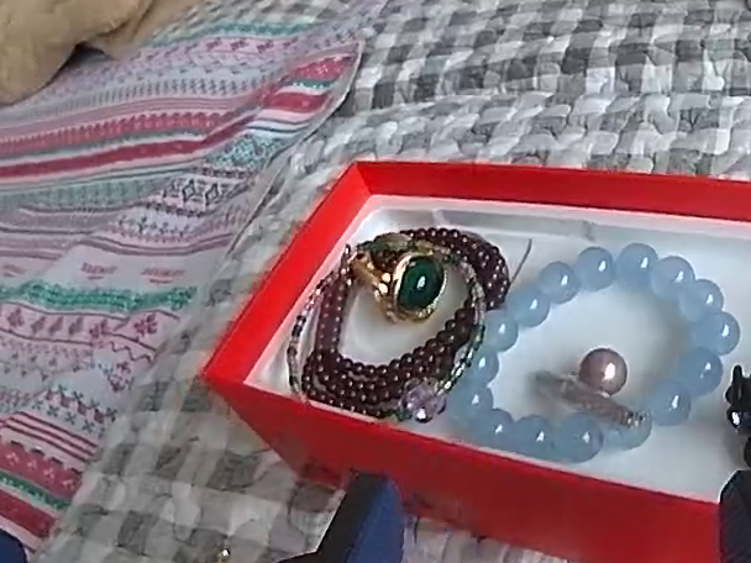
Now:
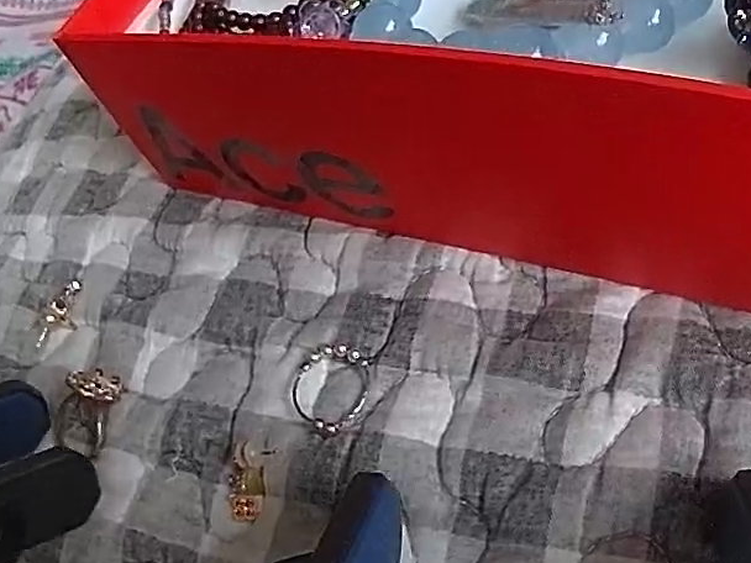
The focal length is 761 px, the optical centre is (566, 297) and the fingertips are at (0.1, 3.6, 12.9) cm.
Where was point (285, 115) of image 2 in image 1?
[399, 469]
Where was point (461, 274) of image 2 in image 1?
out of view
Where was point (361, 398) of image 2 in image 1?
out of view
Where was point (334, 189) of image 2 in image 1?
[437, 502]
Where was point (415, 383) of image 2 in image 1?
out of view
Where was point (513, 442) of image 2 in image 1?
out of view
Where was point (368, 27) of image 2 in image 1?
[459, 403]
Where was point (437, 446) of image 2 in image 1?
out of view
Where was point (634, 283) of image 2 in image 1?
out of view
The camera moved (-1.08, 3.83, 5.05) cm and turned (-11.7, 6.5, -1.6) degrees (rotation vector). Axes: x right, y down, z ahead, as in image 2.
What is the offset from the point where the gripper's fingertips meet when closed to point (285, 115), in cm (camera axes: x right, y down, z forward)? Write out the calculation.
Match in image 1: (399, 469)
Lens distortion: too large to triangulate
Depth by eye: about 13.5 cm
Right of the camera: about -5.3 cm
Down from the camera: about -3.5 cm
From the fingertips = (right, down, depth) - fingertips = (-5.3, -3.5, 13.5) - (0.1, 3.6, 12.9) = (-5.4, -7.1, 0.6) cm
Between the fingers? no
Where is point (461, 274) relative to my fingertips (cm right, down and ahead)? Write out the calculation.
Match in image 1: out of view, so can't triangulate
Depth by eye: about 15.8 cm
Right of the camera = (x - centre x) * depth / focal length = (461 - 566) * 15.8 / 761 = -2.2 cm
Down from the camera = (y - centre y) * depth / focal length = (274 - 297) * 15.8 / 761 = -0.5 cm
From the fingertips = (right, down, depth) - fingertips = (-2.2, -0.5, 15.8) - (0.1, 3.6, 12.9) = (-2.3, -4.1, 2.9) cm
Between the fingers? no
